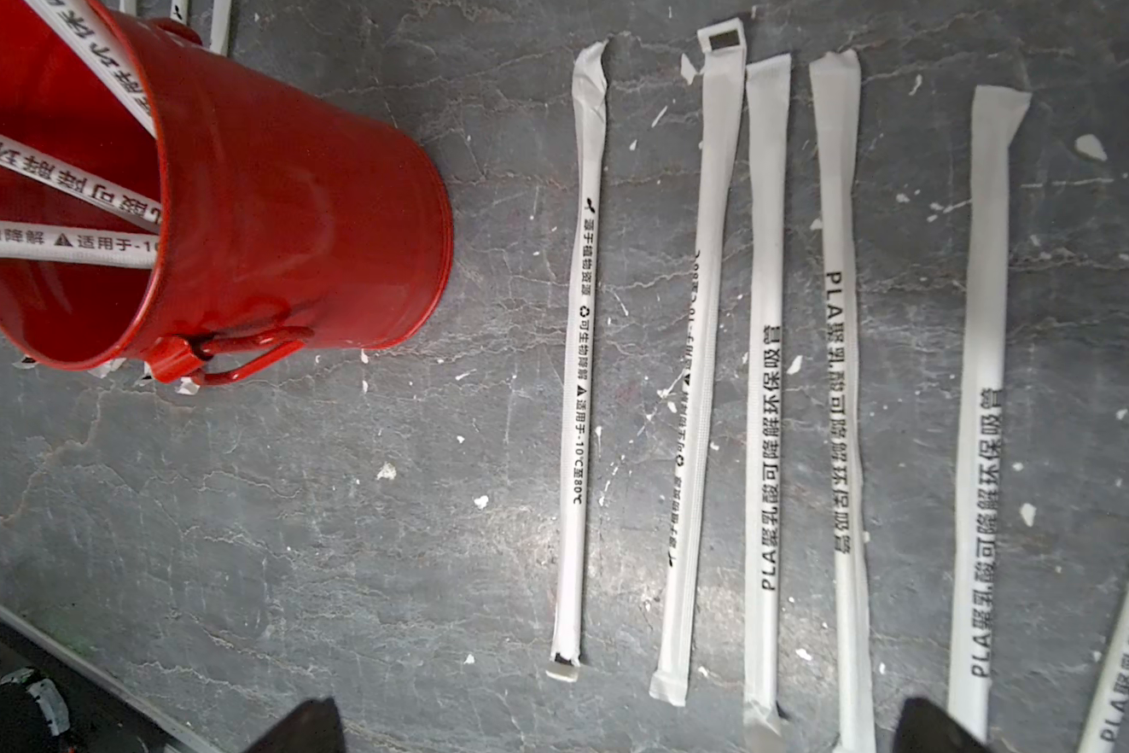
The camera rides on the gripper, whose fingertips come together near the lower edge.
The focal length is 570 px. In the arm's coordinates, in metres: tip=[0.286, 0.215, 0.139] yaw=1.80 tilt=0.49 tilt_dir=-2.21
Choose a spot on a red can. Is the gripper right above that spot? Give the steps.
Red can: pixel (306, 212)
Spot straight below the gripper: (741, 512)
Gap right in the picture ~ -0.124 m
Gap up in the picture ~ 0.096 m
Picture right, in the arm's axes = (cos(yaw), sin(yaw)) = (cos(1.80), sin(1.80)) = (-0.227, 0.974)
Picture up, in the arm's axes = (-sin(yaw), cos(yaw)) = (-0.974, -0.227)
Move = gap right * picture right + gap up * picture up = -0.124 * (-0.227, 0.974) + 0.096 * (-0.974, -0.227) = (-0.065, -0.143) m
Target = tip + move = (0.286, 0.215) + (-0.065, -0.143) = (0.221, 0.072) m
Length of the move = sqrt((-0.065)**2 + (-0.143)**2) = 0.157 m
Lined up (within 0.02 m)? 0.157 >= 0.02, so no
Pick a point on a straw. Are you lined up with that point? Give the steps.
Straw: pixel (141, 208)
Spot straight below the gripper: (741, 512)
Gap right in the picture ~ -0.166 m
Gap up in the picture ~ 0.096 m
Picture right, in the arm's axes = (cos(yaw), sin(yaw)) = (cos(1.80), sin(1.80)) = (-0.227, 0.974)
Picture up, in the arm's axes = (-sin(yaw), cos(yaw)) = (-0.974, -0.227)
Move = gap right * picture right + gap up * picture up = -0.166 * (-0.227, 0.974) + 0.096 * (-0.974, -0.227) = (-0.056, -0.183) m
Target = tip + move = (0.286, 0.215) + (-0.056, -0.183) = (0.230, 0.032) m
Length of the move = sqrt((-0.056)**2 + (-0.183)**2) = 0.191 m
Lined up (within 0.02 m)? 0.191 >= 0.02, so no
